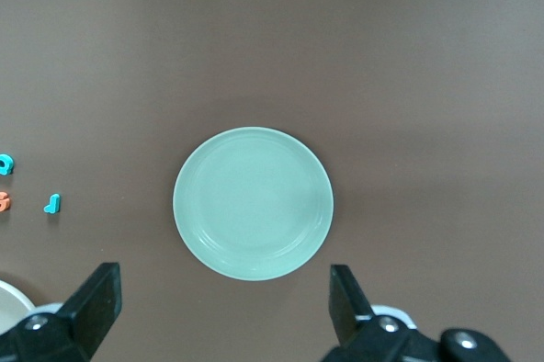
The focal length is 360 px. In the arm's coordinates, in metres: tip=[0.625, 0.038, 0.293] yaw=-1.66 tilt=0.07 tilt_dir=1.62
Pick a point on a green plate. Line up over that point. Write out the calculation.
Green plate: at (252, 201)
Spot straight below the gripper: (256, 161)
Error right in the picture ≈ -0.006 m
Error up in the picture ≈ -0.053 m
Picture right, in the arm's axes = (cos(yaw), sin(yaw)) = (cos(-1.66), sin(-1.66)) = (-0.089, -0.996)
Picture up, in the arm's axes = (-sin(yaw), cos(yaw)) = (0.996, -0.089)
Move = error right × picture right + error up × picture up = -0.006 × (-0.089, -0.996) + (-0.053) × (0.996, -0.089) = (-0.052, 0.011) m
Target = tip + move = (0.625, 0.038) + (-0.052, 0.011) = (0.573, 0.049) m
Length of the move = √((-0.052)² + 0.011²) = 0.053 m
Lined up before moving (within 0.02 m)? 0.053 ≥ 0.02, so no
